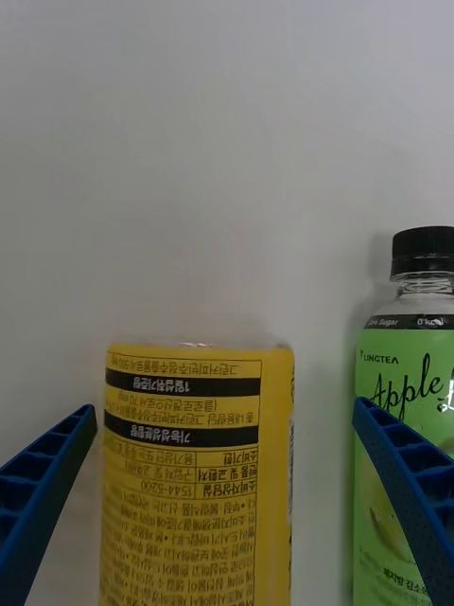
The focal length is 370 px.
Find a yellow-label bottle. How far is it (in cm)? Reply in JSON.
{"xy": [198, 474], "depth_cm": 9.6}
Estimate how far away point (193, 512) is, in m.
0.10
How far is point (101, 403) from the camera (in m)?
0.15
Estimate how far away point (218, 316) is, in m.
0.17
